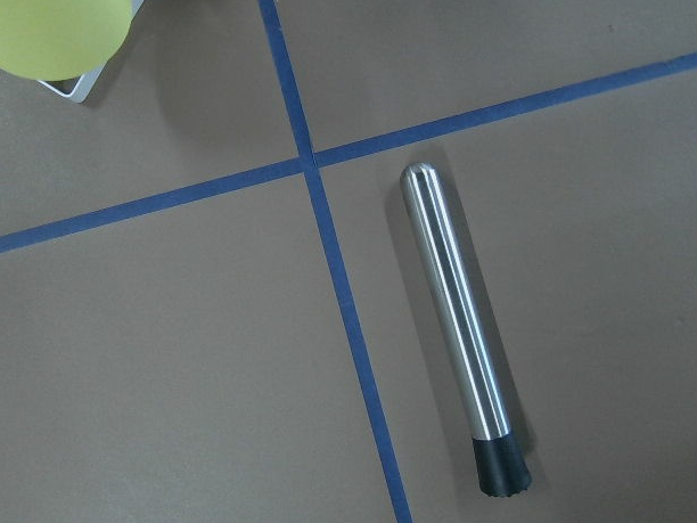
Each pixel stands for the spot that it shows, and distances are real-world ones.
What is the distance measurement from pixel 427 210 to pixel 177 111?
0.551 ft

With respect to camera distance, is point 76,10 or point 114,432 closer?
point 76,10

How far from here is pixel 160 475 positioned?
1.123ft

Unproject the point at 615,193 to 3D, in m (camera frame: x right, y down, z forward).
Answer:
(0.170, -0.044, 0.338)

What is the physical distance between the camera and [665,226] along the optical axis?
34.0 centimetres

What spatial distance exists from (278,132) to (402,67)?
0.088 m

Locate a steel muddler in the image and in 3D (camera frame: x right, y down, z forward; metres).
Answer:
(459, 319), at (0.068, 0.035, 0.323)

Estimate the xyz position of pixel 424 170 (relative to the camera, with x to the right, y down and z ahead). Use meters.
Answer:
(0.046, -0.055, 0.321)

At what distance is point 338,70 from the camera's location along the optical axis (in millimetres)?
332

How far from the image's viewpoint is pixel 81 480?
1.121 feet

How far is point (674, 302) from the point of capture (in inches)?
13.46

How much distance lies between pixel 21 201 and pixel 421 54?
0.269m

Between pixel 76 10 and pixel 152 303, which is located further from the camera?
pixel 152 303

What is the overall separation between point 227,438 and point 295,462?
47 mm

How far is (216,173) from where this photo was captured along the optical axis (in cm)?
33.4

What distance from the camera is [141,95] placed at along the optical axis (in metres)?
0.331

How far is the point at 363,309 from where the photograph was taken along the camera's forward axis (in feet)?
1.113
